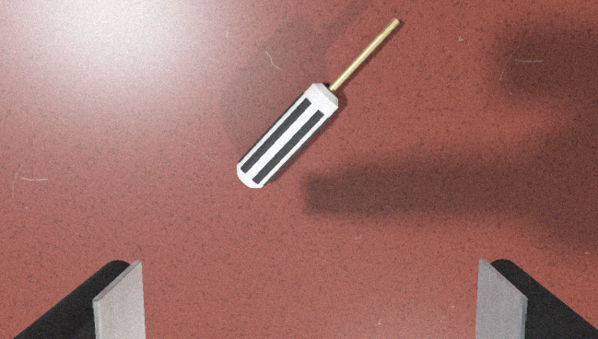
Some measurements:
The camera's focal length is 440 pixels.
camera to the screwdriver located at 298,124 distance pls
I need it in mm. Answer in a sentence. From where the picture was taken, the screwdriver located at 298,124 is about 217 mm away.
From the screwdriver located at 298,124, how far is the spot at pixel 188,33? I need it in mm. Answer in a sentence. As the crow flies, the screwdriver located at 298,124 to the spot at pixel 188,33 is 72 mm.
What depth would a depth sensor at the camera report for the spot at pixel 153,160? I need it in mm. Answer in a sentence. The spot at pixel 153,160 appears at a camera distance of 243 mm.
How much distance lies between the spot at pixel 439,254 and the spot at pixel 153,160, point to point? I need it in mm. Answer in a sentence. Measured point to point, the spot at pixel 439,254 and the spot at pixel 153,160 are 172 mm apart.
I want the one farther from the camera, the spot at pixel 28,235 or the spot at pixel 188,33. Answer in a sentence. Seen from the camera, of the spot at pixel 28,235 and the spot at pixel 188,33 the further one is the spot at pixel 28,235.
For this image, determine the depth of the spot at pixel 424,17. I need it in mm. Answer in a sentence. The range from the camera to the spot at pixel 424,17 is 219 mm.
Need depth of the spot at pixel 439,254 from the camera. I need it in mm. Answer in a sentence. Relative to the camera, the spot at pixel 439,254 sits at a depth of 258 mm.
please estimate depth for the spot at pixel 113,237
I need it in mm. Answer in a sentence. The z-distance from the camera to the spot at pixel 113,237 is 256 mm.
